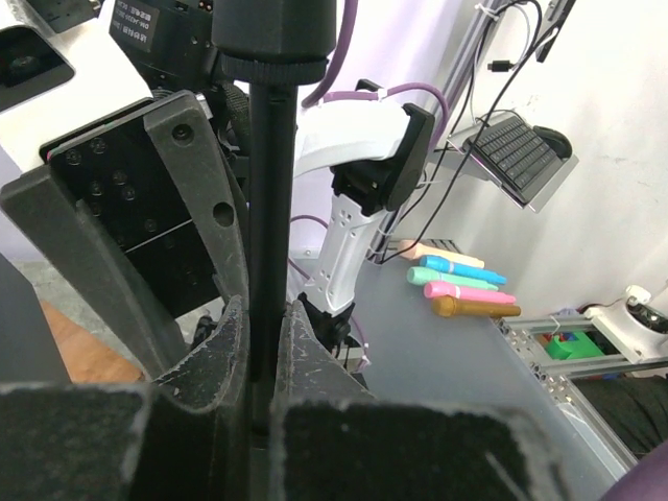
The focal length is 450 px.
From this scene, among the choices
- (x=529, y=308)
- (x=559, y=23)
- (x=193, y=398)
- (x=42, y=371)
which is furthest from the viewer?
(x=529, y=308)

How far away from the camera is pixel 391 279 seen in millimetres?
1025

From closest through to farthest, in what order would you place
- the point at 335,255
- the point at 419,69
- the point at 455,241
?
the point at 335,255, the point at 419,69, the point at 455,241

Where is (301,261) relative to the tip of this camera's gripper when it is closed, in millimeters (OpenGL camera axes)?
(-53, -6, -833)

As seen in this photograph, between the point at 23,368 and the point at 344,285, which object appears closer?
the point at 23,368

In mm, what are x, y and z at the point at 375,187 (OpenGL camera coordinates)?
(46, 72, -522)

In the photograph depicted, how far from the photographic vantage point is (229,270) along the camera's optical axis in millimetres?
172

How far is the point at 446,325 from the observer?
0.962m

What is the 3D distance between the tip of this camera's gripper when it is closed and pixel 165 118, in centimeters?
7.6

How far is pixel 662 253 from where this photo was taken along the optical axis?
6.232ft

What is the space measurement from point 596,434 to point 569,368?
14.7cm

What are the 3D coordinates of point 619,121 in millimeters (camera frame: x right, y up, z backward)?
(788, 357, -1319)

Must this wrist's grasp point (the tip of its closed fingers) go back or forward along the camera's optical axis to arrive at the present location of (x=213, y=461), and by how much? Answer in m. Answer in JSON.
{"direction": "back", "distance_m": 0.097}

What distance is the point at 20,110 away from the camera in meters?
0.158

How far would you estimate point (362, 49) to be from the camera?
808 mm

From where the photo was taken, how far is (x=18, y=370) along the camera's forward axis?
1.380 ft

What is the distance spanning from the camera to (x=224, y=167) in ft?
0.573

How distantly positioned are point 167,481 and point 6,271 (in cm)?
69.6

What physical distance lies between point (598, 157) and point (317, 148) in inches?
50.68

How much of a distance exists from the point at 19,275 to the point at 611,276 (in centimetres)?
200.5

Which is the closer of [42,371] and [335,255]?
[42,371]

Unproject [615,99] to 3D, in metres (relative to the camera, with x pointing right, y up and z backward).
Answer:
(0.741, 0.399, -1.258)

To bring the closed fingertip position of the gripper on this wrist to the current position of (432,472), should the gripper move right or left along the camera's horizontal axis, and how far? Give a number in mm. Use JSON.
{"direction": "right", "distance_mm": 27}

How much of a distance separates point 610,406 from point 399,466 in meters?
1.126

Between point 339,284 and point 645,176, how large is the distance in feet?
4.500

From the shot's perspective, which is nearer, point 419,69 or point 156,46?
point 156,46

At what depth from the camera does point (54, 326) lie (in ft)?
2.107
